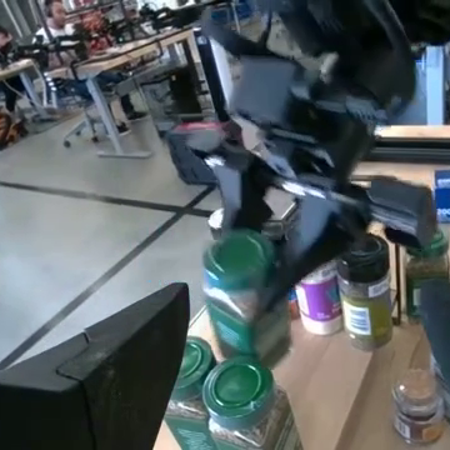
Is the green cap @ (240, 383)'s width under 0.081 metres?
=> Yes
